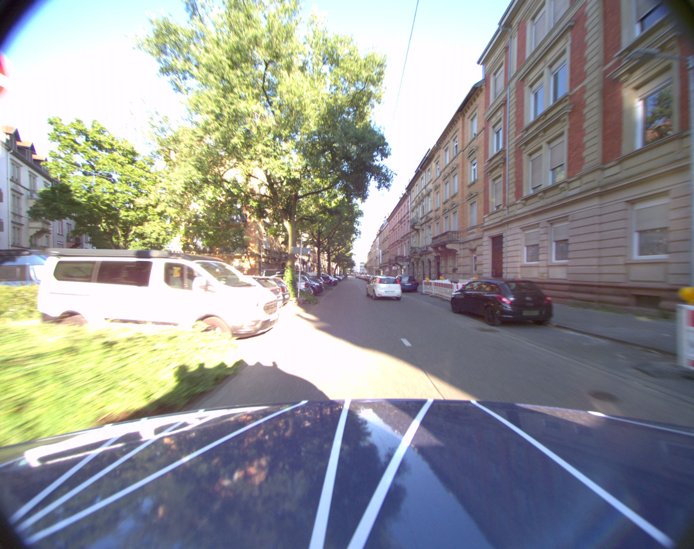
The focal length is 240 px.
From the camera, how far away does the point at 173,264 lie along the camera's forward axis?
16.9ft

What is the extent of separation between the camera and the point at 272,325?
19.3ft

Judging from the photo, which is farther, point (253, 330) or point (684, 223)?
point (684, 223)

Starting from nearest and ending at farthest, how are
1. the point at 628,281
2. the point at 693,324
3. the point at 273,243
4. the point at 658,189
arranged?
the point at 693,324
the point at 658,189
the point at 628,281
the point at 273,243

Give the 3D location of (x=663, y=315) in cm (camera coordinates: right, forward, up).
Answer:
(938, 726, -114)

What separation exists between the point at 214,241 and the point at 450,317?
17215 mm

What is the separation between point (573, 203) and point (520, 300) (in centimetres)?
645

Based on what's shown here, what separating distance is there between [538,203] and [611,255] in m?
4.40

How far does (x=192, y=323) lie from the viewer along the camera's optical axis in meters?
5.00

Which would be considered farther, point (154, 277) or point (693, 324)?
point (154, 277)

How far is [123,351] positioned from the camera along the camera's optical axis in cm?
312

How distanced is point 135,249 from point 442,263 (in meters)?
46.6

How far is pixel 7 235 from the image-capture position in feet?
87.6

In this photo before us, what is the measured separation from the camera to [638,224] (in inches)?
322

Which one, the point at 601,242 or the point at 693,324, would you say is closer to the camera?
the point at 693,324

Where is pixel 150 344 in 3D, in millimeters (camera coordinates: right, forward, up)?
(-2946, 3623, -993)

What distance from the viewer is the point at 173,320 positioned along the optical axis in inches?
197

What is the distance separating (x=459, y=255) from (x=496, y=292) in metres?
14.5

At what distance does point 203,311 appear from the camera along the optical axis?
501cm

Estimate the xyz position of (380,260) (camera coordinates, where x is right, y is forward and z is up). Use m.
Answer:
(10.01, 74.94, 5.10)

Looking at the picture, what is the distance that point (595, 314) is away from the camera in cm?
918

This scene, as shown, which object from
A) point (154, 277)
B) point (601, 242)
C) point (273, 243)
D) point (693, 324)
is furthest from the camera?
point (273, 243)

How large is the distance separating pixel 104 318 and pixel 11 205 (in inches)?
1583
